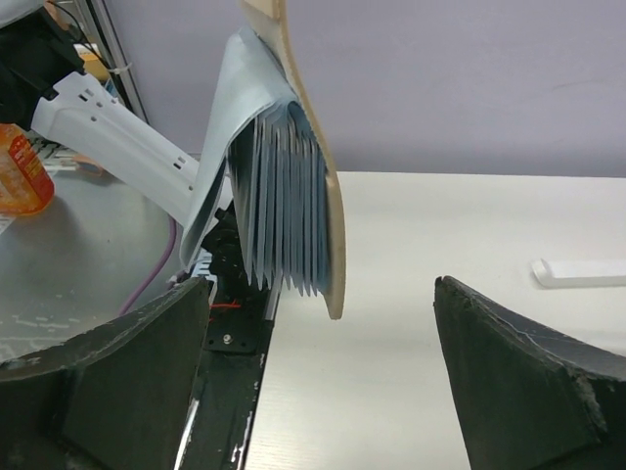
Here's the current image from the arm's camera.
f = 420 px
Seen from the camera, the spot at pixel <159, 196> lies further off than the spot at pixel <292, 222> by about 318 mm.
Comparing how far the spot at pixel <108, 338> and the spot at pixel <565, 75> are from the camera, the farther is the spot at pixel <565, 75>.
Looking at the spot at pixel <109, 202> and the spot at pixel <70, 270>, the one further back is the spot at pixel <109, 202>.
